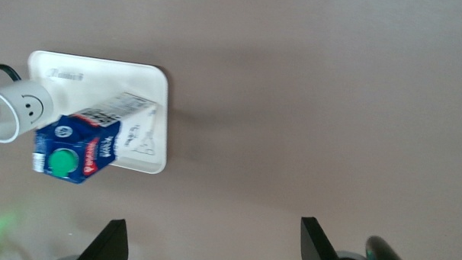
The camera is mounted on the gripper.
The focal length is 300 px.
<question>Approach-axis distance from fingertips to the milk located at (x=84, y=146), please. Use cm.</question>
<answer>23 cm</answer>
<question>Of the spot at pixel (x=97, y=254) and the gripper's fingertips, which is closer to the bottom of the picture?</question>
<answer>the spot at pixel (x=97, y=254)</answer>
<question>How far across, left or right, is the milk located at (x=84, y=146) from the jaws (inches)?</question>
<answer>left: 7 in</answer>
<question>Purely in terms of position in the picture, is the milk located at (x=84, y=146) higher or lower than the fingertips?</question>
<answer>higher</answer>
